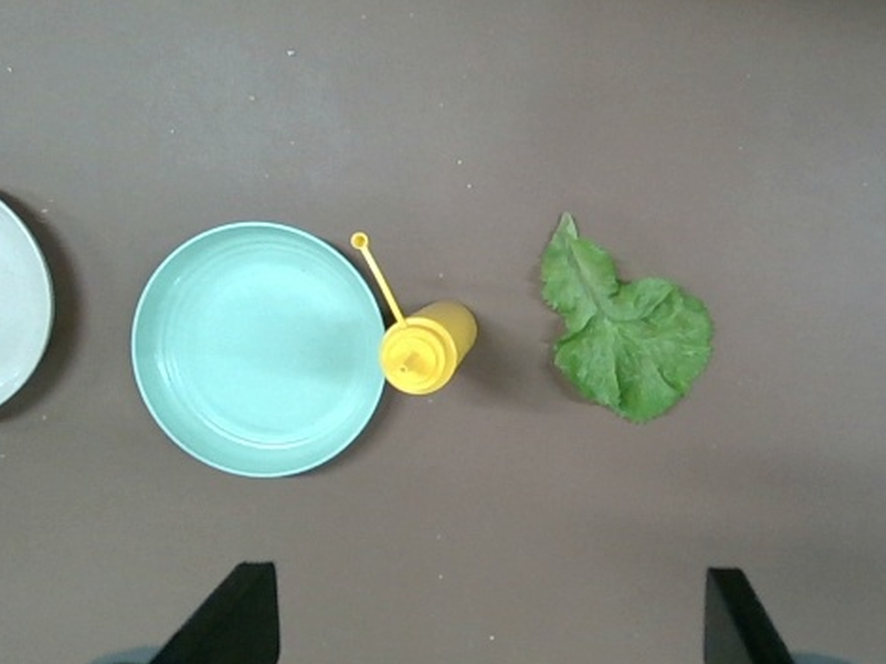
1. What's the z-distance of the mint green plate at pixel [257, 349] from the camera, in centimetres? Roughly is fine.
58 centimetres
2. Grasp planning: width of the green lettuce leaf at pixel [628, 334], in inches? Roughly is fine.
4 inches
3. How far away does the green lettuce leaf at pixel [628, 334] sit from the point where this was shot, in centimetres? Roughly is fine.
57 centimetres
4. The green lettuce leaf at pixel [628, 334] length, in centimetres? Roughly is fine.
14 centimetres
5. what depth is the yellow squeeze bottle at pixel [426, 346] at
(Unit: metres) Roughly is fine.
0.43 metres
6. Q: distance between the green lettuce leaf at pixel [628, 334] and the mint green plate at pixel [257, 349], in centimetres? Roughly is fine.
29 centimetres
